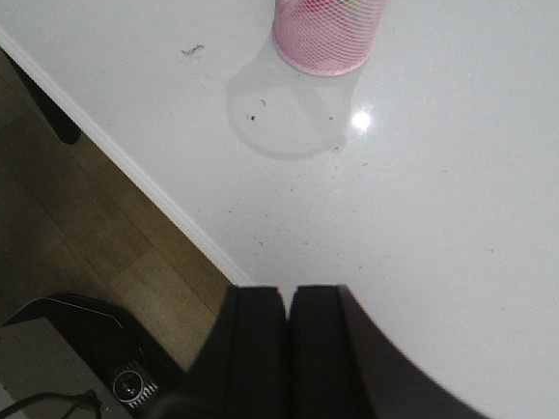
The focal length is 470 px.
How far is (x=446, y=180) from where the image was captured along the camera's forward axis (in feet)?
1.108

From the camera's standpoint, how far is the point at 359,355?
0.086 meters

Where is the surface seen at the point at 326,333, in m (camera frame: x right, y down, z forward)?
(0.010, 0.025, 0.098)

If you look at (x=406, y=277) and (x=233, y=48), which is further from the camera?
(x=233, y=48)

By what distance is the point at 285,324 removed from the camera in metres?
0.106

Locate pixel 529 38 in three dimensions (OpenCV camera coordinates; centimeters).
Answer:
(20.3, -13.9, 38.5)

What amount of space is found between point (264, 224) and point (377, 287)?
85 mm

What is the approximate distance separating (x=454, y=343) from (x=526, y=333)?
47 mm

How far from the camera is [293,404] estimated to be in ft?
0.280

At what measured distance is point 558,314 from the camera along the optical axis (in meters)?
0.308

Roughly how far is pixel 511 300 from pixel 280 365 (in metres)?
0.269

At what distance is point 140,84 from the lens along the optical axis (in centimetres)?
35.3

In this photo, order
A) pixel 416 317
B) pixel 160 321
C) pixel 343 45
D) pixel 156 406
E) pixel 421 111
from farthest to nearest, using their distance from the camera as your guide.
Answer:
pixel 160 321 → pixel 421 111 → pixel 343 45 → pixel 416 317 → pixel 156 406

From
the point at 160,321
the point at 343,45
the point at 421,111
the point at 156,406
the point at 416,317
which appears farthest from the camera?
the point at 160,321

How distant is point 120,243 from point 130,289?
0.111m

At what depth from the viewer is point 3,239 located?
1.109m

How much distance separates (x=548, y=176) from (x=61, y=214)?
106.5 cm

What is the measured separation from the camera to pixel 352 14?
0.991 ft

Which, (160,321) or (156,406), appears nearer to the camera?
(156,406)

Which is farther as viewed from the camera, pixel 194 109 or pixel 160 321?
pixel 160 321

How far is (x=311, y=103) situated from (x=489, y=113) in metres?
0.135

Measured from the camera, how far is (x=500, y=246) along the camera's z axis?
0.322m

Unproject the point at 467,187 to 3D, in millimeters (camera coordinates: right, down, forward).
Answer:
(133, -15, 336)
